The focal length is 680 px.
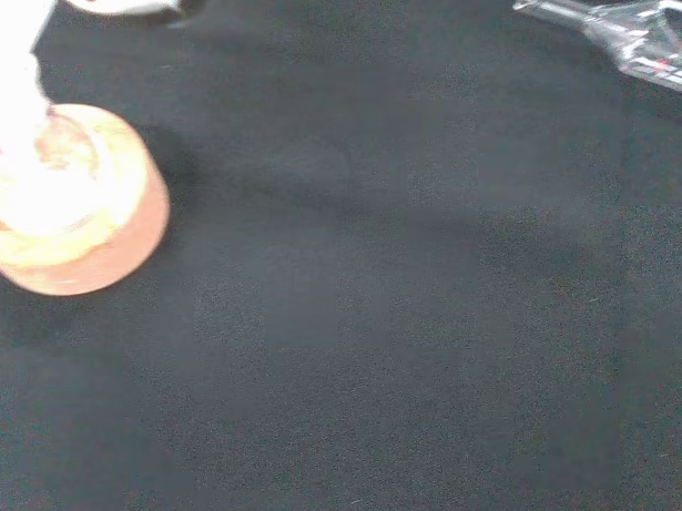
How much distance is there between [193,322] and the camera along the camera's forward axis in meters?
0.28

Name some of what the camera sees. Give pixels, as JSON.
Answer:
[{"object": "cork ring", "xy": [75, 232]}, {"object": "clear rack", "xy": [635, 32]}]

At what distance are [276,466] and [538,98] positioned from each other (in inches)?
8.28

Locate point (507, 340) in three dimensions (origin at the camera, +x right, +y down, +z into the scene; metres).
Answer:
(0.068, 0.035, 0.277)

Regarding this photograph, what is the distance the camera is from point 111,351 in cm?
27.8

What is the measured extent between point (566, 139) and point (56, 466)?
26.0cm

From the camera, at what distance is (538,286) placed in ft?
0.94

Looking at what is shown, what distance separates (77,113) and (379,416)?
0.582 feet

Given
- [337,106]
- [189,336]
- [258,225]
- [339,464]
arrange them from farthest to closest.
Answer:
[337,106] > [258,225] > [189,336] > [339,464]

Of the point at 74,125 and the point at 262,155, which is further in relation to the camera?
the point at 262,155

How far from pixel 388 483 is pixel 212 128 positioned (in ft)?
0.60

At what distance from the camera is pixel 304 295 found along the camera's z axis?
0.943 ft

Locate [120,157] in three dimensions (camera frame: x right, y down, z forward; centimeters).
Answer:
(-9.2, -4.1, 28.4)

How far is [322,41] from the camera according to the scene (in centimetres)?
34.9

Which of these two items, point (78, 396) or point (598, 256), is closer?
point (78, 396)

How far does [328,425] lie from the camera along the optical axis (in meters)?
0.26

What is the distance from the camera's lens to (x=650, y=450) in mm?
257

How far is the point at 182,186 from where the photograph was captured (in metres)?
0.31
